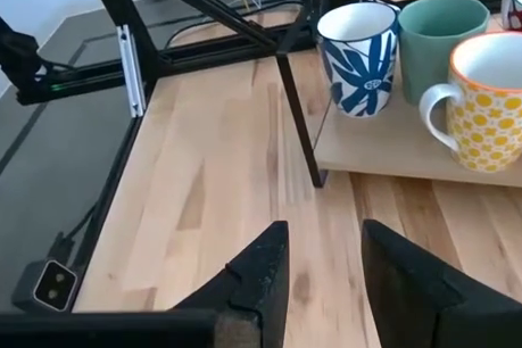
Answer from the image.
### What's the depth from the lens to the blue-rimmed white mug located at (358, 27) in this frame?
401mm

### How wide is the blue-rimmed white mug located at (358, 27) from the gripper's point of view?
75mm

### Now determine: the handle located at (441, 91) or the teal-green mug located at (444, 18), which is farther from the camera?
the teal-green mug

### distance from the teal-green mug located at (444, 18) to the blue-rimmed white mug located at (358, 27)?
97mm

